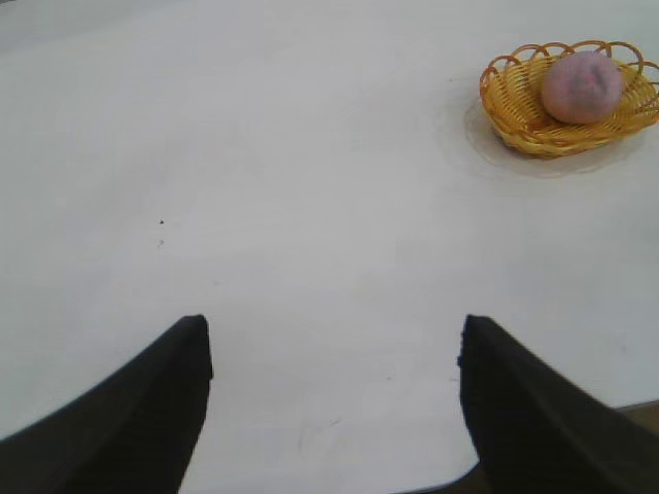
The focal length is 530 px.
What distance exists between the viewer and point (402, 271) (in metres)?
0.399

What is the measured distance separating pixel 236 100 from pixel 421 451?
34.7cm

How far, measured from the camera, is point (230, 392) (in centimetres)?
34.5

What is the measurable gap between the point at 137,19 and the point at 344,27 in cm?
22.1

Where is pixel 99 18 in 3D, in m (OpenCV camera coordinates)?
(-0.253, -0.231, 0.573)

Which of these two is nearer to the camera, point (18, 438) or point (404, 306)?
point (18, 438)

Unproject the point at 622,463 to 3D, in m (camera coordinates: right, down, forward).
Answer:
(0.036, 0.029, 0.067)

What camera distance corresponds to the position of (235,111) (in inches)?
19.49

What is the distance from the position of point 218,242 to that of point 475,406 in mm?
323

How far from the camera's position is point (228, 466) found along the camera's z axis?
0.319m

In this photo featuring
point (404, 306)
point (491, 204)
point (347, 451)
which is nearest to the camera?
point (347, 451)

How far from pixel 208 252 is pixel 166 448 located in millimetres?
318

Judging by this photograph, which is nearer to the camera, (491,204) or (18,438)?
(18,438)

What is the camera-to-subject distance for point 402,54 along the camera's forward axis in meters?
0.548

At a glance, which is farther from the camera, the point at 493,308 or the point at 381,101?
the point at 381,101

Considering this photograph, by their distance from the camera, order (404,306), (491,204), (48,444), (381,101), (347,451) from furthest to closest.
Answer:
(381,101) > (491,204) > (404,306) > (347,451) > (48,444)

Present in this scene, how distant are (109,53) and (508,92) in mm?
391

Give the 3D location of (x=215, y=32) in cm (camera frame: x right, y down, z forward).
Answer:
(-12.7, -21.2, 56.3)

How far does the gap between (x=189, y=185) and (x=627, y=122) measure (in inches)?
14.74

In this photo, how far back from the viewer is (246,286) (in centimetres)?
38.9

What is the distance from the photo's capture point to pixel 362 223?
0.424 metres

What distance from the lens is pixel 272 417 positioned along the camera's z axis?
33.6cm

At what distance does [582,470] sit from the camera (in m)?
0.069
